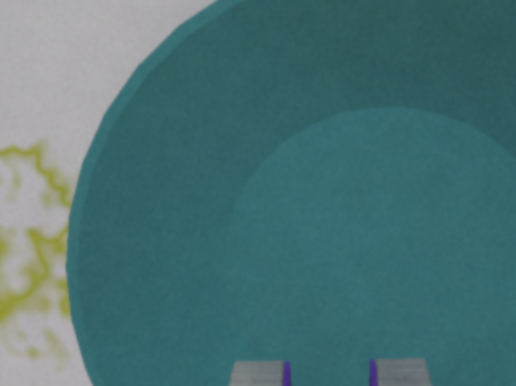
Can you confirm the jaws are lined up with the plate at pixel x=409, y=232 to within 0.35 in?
no
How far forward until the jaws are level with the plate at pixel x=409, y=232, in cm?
5.3 cm or so.
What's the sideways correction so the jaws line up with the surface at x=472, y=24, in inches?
I'd say 1.3 in right.
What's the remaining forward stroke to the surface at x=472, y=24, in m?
It's 0.054 m.
